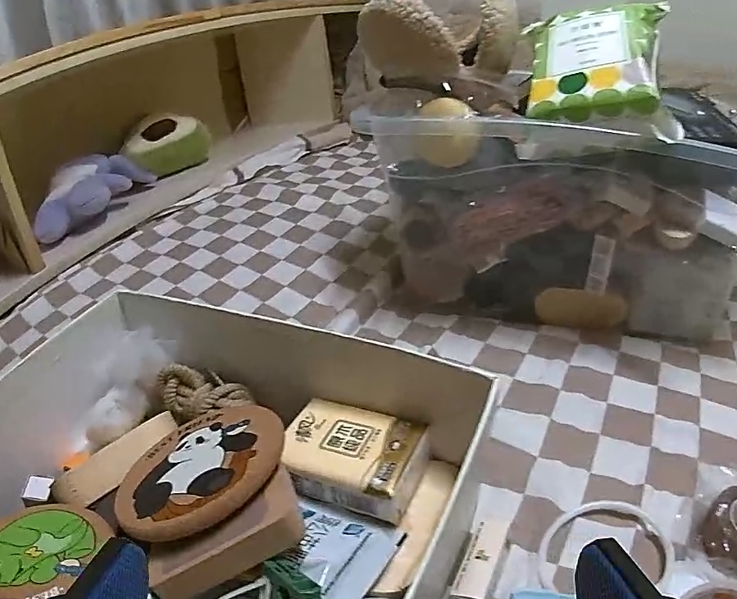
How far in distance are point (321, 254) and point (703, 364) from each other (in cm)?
42.6

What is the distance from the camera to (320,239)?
627 mm

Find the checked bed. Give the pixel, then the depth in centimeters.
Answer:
(647, 405), 34.6 centimeters

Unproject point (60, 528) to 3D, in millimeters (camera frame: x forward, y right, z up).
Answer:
(203, -159, -109)

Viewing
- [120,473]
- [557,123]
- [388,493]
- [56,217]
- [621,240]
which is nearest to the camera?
[388,493]

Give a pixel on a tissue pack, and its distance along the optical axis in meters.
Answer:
(355, 455), 0.239 meters

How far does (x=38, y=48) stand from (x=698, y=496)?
1.15m

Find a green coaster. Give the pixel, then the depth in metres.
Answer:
(29, 561), 0.175 metres

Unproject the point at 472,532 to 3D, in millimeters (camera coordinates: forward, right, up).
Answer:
(268, 62, -134)

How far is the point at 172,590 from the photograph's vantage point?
17.3 cm

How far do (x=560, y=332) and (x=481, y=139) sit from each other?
18.9 cm

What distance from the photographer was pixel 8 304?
53.2 centimetres

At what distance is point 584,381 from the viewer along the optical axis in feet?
1.25

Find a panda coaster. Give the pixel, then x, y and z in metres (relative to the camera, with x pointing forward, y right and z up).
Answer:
(201,472), at (0.216, -0.078, -0.078)

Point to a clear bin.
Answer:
(573,217)

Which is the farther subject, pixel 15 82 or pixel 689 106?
pixel 15 82

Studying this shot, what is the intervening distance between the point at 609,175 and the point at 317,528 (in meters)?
0.34

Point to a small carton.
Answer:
(479, 566)

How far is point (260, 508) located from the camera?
19.4 cm

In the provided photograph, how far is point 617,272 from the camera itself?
412 mm

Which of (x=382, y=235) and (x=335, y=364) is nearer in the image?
(x=335, y=364)

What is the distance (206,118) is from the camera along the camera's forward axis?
1.06 m

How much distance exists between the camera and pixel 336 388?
27.5 cm
